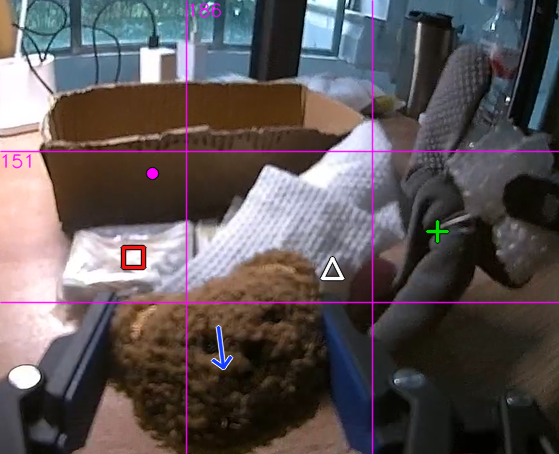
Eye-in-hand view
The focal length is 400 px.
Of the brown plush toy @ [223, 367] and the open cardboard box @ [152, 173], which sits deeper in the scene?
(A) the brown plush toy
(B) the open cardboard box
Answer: B
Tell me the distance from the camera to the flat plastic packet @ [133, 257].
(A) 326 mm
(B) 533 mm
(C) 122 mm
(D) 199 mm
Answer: D
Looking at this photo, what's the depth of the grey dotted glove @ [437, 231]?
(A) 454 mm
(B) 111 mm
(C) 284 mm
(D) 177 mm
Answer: D
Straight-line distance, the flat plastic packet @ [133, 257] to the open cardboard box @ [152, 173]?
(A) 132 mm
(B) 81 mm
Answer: B
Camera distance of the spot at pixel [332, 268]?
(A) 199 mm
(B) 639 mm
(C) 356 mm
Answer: A
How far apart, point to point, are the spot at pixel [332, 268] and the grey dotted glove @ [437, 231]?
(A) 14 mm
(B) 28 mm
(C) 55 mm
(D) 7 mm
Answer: C
